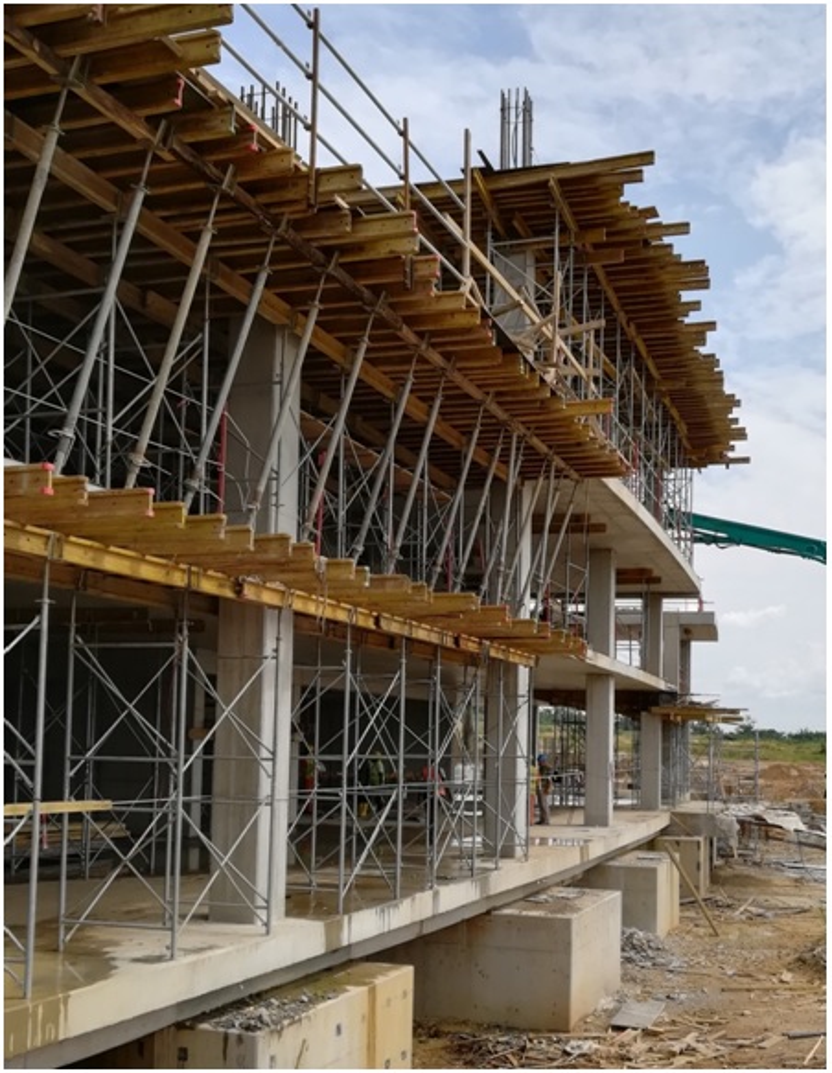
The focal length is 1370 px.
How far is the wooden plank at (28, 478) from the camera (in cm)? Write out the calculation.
Endpoints: (4, 480), (53, 480)
True size ≈ 31.1 cm
Apparent size = 53 − 4 = 49 px
Depth = focal length × true size / apparent size = 1370 × 31.1 / 49 = 869.5 cm
